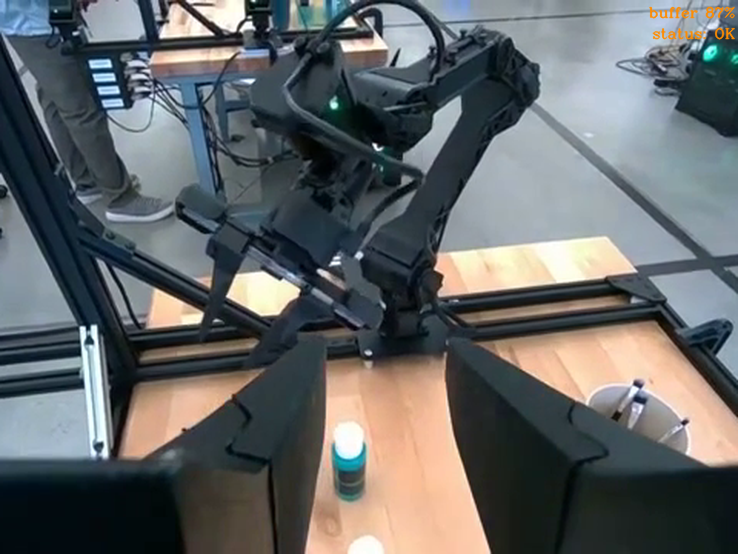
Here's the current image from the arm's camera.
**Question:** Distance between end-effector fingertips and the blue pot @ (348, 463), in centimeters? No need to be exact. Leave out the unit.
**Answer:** 39

